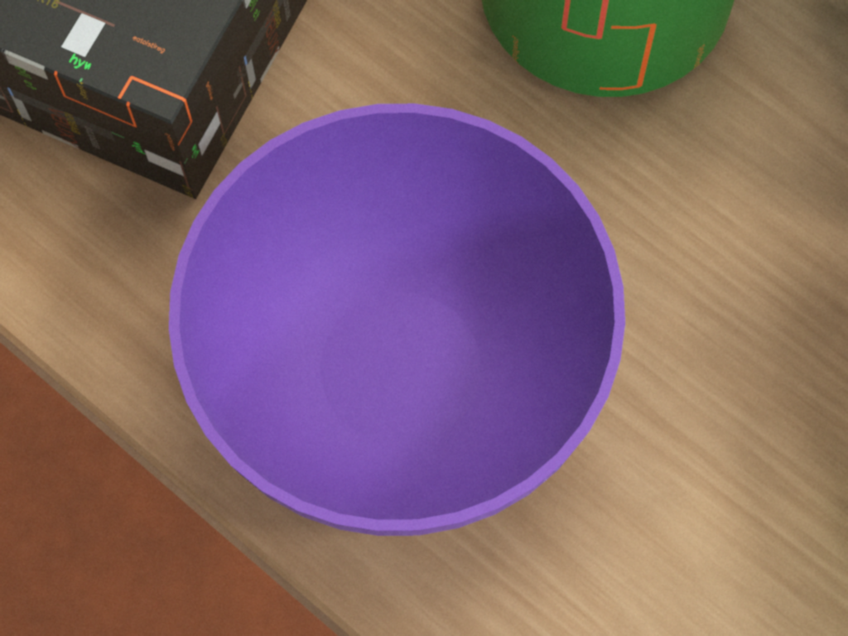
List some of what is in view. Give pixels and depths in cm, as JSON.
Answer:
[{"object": "bowl", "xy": [397, 319], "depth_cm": 54.1}]

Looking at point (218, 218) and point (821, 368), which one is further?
point (821, 368)

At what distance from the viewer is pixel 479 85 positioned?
0.574m

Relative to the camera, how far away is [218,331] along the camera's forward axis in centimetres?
51.4

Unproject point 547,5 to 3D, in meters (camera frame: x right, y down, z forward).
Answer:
(0.038, -0.096, 0.525)

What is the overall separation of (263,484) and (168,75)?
0.131m

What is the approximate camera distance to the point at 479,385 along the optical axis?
53.3 cm

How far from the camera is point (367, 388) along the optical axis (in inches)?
21.00

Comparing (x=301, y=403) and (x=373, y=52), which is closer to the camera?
(x=301, y=403)

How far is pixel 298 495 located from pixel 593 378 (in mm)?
92

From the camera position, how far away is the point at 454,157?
52.2 centimetres

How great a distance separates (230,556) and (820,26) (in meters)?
0.960

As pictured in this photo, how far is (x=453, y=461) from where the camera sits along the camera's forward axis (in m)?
0.523

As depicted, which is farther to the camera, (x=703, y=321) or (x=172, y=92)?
(x=703, y=321)

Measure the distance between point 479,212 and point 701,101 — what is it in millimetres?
94

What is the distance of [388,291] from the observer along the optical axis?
54.4 cm

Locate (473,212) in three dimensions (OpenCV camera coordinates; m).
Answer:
(0.015, -0.033, 0.534)

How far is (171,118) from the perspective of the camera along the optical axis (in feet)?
1.667
